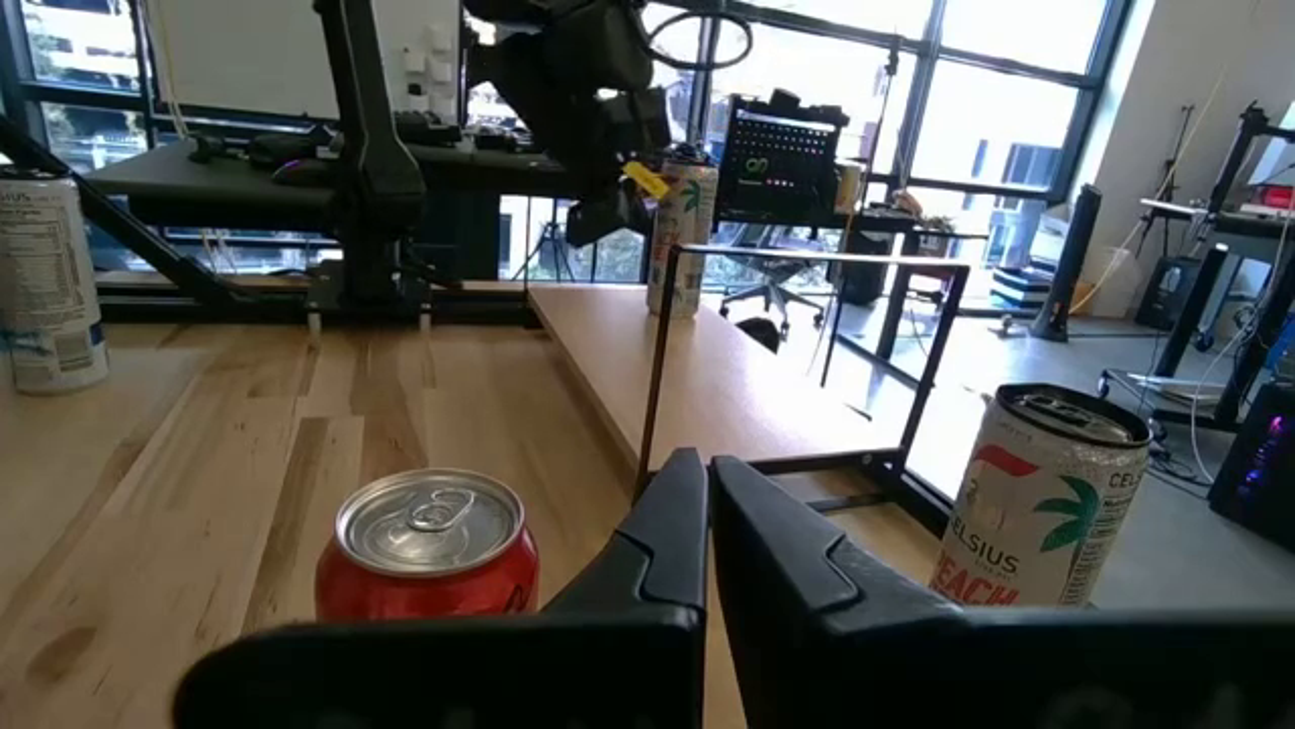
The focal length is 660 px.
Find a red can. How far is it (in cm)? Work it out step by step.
Position in the image: (429, 555)
Opposite edges: (326, 548), (530, 540)
Size in the image = sqrt((530 - 326)^2 + (548 - 540)^2) = 204 px
Physical size: about 5.6 cm
Distance from the camera = focal length * physical size / size in the image = 660 * 5.6 / 204 = 18.1 cm
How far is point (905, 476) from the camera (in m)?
0.479
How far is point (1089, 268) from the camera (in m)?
4.665
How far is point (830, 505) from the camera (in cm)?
46.5
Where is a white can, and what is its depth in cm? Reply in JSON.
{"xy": [684, 211], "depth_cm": 65.2}
